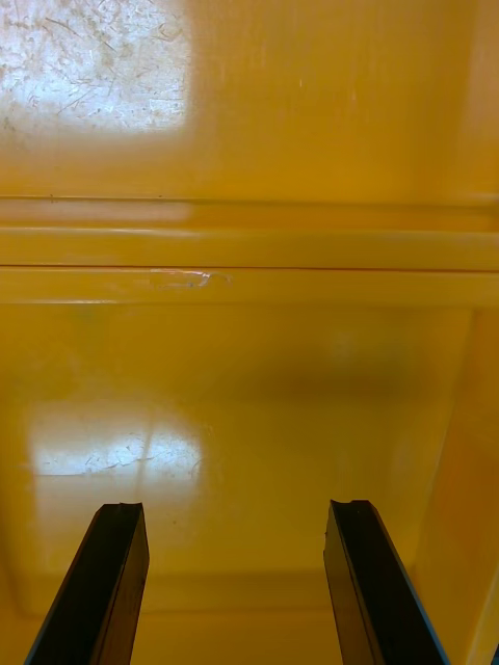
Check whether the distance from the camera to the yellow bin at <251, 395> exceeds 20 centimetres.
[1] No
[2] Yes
2
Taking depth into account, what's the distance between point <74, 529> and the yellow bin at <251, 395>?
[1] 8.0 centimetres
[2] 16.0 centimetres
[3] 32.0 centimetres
2
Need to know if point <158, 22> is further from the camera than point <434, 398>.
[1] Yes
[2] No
2
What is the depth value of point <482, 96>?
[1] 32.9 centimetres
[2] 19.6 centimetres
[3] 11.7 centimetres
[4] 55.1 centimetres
2
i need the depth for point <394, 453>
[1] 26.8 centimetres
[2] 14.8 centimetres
1
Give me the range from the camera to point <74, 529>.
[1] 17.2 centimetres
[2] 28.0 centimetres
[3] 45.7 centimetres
2
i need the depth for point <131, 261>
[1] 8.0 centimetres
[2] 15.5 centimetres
2
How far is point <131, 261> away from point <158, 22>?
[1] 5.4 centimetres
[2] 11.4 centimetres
2
